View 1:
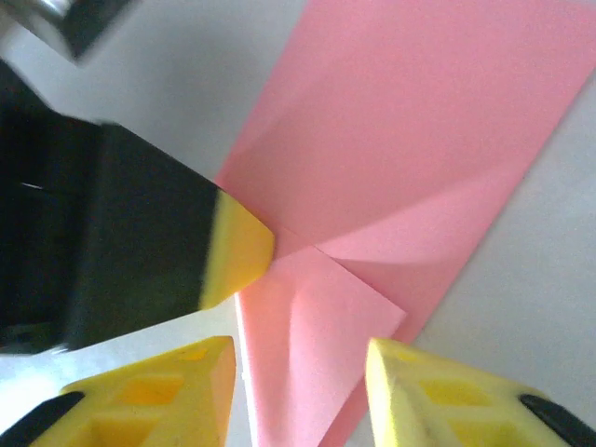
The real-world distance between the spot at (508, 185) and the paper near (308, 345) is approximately 3 inches.
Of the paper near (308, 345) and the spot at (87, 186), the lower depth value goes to the spot at (87, 186).
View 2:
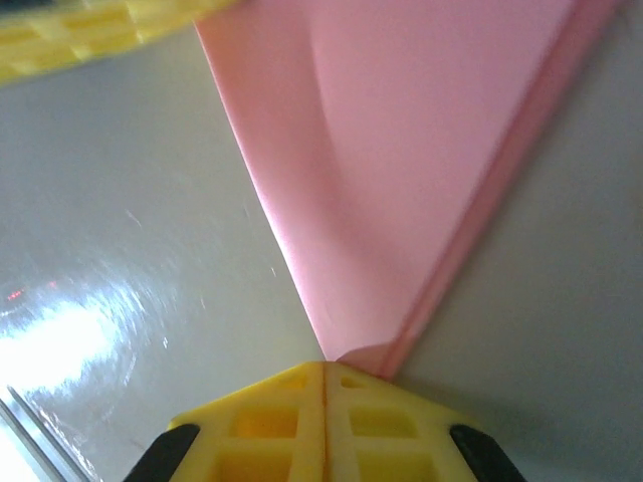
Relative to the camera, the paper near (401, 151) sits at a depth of 3 inches.
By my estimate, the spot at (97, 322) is 6 inches from the camera.
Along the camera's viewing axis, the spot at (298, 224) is 3 inches out.
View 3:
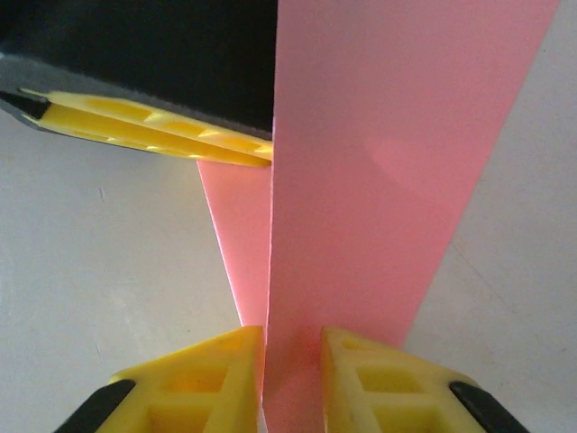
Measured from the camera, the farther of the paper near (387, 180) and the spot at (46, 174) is the spot at (46, 174).
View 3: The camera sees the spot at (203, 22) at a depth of 2 inches.
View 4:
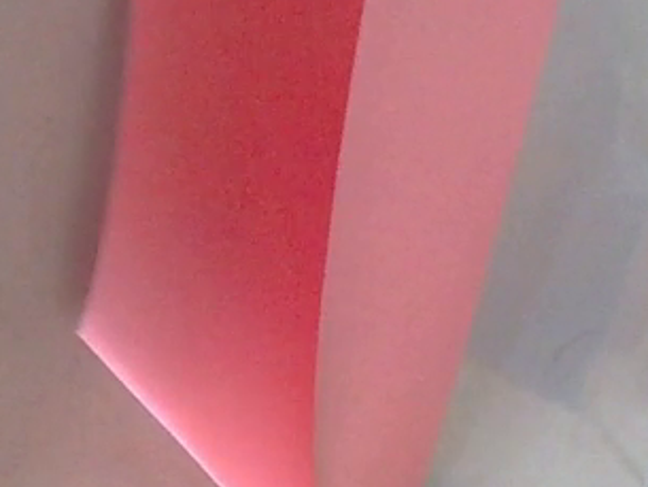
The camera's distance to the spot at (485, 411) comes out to 8 inches.
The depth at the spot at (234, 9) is 4 inches.
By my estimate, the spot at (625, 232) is 10 inches from the camera.
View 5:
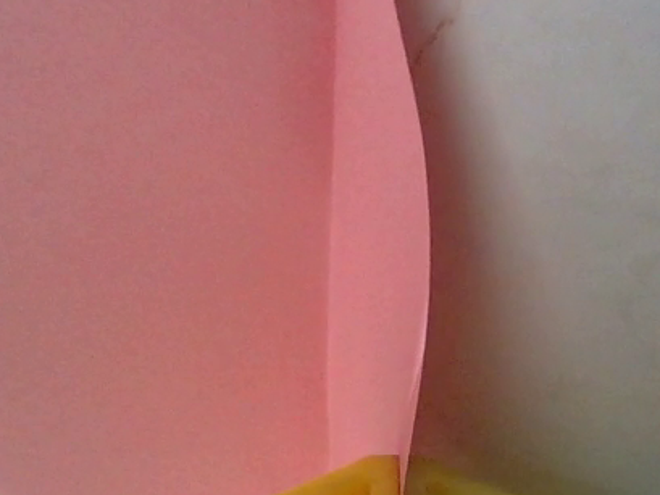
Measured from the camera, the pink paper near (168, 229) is 4 inches away.
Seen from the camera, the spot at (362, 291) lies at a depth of 4 inches.
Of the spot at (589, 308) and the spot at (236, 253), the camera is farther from the spot at (236, 253).
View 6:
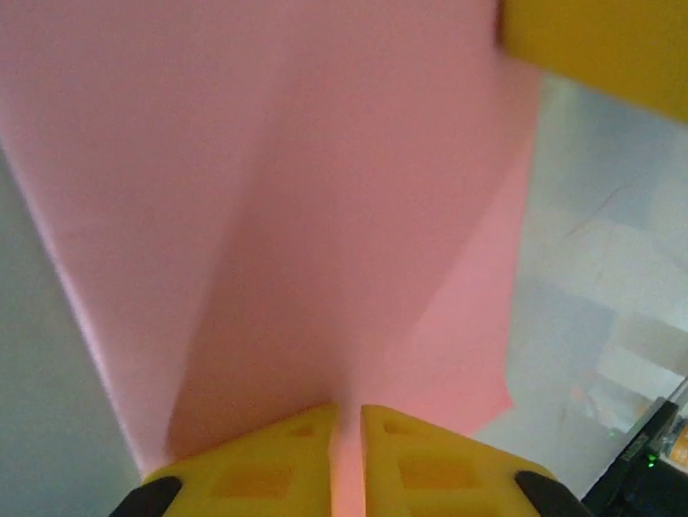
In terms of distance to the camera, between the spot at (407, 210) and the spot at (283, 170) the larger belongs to the spot at (407, 210).
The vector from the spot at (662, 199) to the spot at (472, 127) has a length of 6 inches.
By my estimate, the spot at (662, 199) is 7 inches from the camera.
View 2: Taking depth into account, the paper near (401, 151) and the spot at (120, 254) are 4 inches apart.
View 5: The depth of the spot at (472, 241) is 3 inches.
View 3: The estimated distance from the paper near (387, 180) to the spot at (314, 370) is 2 inches.
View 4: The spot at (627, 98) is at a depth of 8 inches.
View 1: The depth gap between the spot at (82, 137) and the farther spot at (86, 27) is 1 inch.
